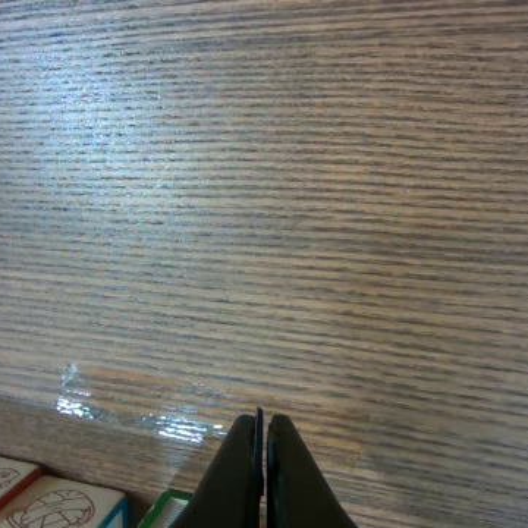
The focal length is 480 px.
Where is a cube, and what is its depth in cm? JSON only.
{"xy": [60, 503], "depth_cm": 13.5}
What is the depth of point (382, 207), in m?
0.112
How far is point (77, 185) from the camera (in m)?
0.131
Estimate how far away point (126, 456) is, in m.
0.140
